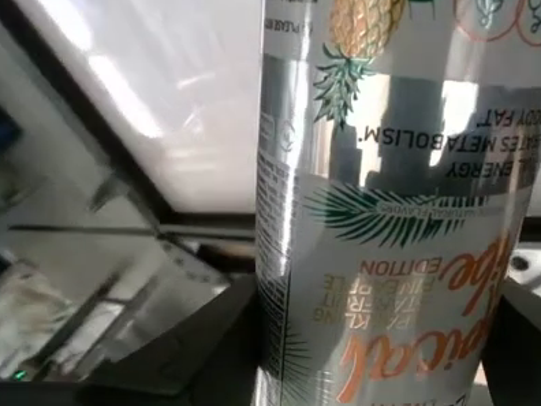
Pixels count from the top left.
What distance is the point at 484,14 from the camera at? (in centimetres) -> about 5.7 cm
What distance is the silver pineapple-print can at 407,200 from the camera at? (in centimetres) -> about 6.6 cm
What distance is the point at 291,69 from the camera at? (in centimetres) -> about 6.9 cm
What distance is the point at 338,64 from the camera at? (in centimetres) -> about 6.4 cm
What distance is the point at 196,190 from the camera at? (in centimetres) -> about 36.2 cm
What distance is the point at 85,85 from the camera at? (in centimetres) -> about 33.7 cm
